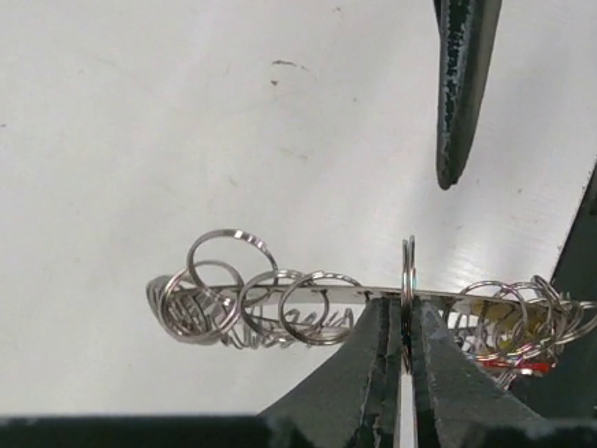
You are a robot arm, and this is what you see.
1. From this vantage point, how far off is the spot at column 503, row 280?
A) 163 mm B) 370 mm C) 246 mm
B) 370 mm
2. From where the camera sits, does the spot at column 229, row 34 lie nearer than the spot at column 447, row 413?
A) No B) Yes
A) No
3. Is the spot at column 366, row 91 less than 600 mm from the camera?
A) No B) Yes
B) Yes
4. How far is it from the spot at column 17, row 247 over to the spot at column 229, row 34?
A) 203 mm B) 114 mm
A) 203 mm
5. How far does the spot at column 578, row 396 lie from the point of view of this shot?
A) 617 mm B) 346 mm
B) 346 mm
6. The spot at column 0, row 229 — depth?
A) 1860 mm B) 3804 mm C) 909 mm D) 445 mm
D) 445 mm
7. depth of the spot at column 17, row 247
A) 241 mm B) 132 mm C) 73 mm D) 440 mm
D) 440 mm
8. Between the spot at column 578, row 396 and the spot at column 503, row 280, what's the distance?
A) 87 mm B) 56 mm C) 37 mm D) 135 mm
A) 87 mm
